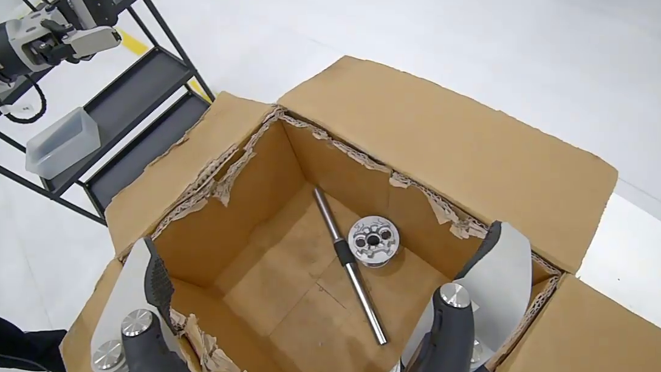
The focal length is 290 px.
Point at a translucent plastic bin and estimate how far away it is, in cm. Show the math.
Position in the image: (62, 142)
Opposite edges: (26, 169), (96, 122)
Apparent size = sqrt((96 - 26)^2 + (169 - 122)^2) = 84 px
Physical size ≈ 29.6 cm
Depth = focal length * physical size / apparent size = 290 * 29.6 / 84 = 102.2 cm
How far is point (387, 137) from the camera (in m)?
0.273
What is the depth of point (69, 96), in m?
1.893
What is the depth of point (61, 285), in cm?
129.5
